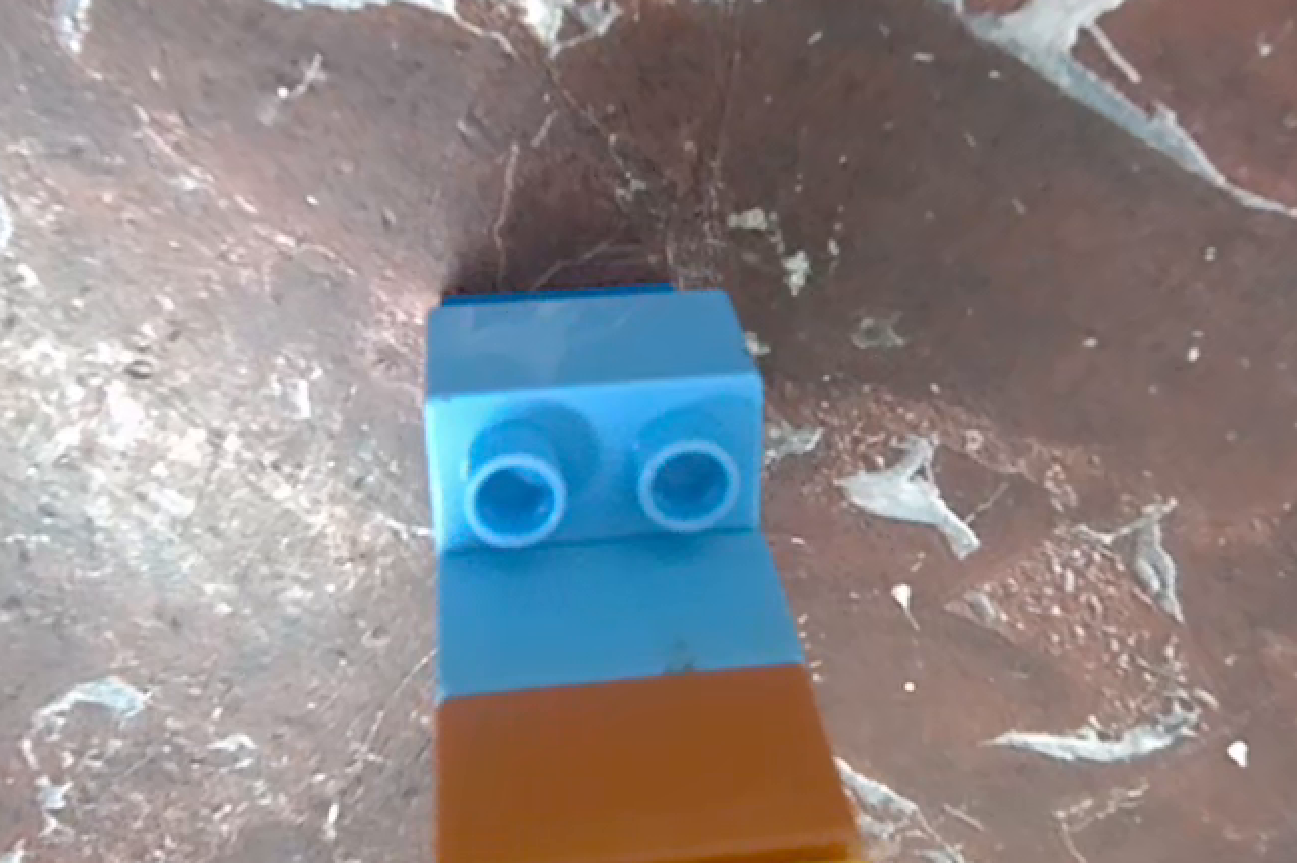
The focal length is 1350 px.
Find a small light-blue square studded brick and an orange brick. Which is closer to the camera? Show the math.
Small light-blue square studded brick: pixel (587, 394), depth ≈ 12.4 cm
Orange brick: pixel (681, 771), depth ≈ 10.3 cm
Depths: 10.3 < 12.4
Answer: orange brick
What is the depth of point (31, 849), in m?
0.209
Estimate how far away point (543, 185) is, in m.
0.176
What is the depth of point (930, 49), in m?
0.176
